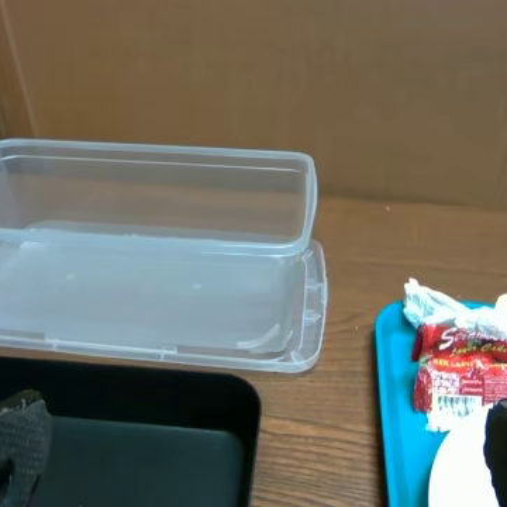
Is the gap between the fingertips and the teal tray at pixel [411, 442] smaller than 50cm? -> yep
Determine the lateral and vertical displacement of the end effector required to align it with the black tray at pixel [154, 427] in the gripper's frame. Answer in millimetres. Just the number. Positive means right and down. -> [-72, 151]
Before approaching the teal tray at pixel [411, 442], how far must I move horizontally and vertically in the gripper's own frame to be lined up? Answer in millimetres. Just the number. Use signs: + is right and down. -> [88, 155]
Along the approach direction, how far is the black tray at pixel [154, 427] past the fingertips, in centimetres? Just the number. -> 14
